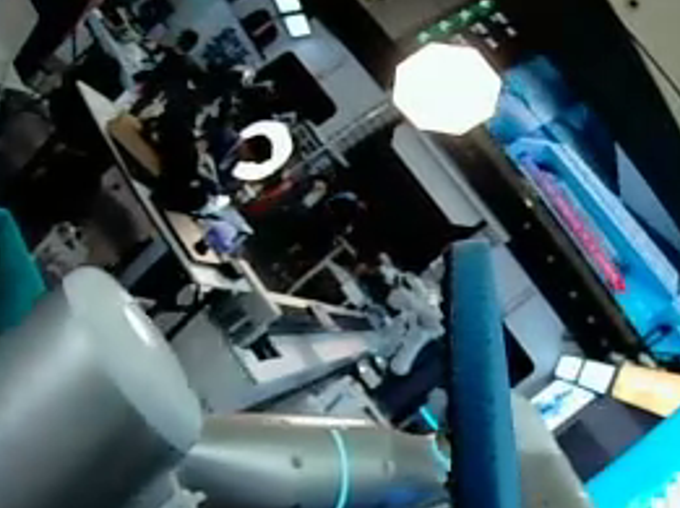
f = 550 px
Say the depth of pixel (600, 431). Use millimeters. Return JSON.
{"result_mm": 5458}
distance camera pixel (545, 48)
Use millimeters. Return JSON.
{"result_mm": 5690}
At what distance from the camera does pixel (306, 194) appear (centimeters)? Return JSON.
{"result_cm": 575.7}
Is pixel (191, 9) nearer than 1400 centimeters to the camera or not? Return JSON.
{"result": true}
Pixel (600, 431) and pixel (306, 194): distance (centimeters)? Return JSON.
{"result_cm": 418.4}
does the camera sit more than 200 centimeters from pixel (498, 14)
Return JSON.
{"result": true}
